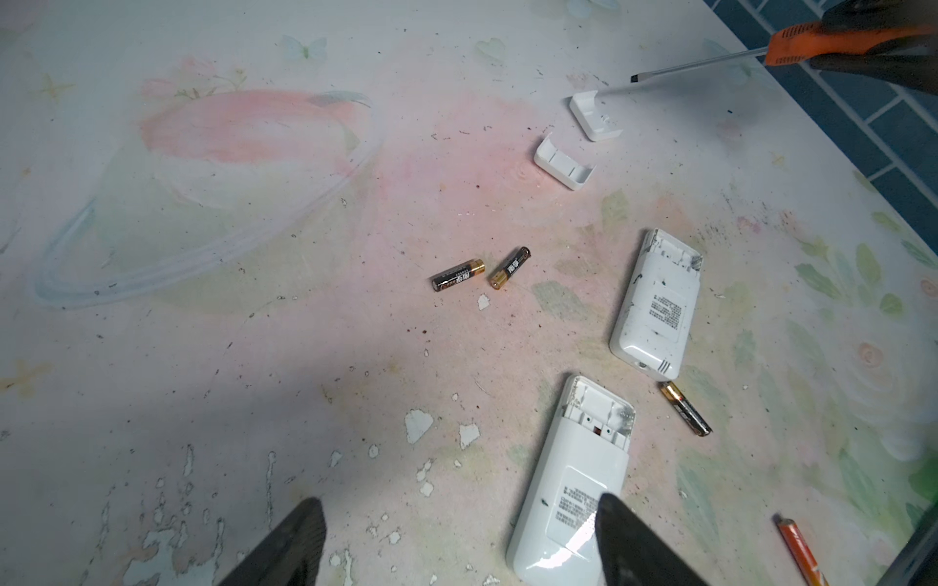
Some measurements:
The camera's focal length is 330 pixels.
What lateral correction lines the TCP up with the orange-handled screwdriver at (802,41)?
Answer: 26.3 centimeters right
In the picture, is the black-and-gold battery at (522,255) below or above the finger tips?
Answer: above
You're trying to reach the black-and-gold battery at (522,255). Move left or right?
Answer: right
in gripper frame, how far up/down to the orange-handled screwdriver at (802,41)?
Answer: 15.1 centimeters up
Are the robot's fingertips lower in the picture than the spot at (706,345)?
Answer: yes
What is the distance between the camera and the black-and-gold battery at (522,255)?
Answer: 27.3 centimeters
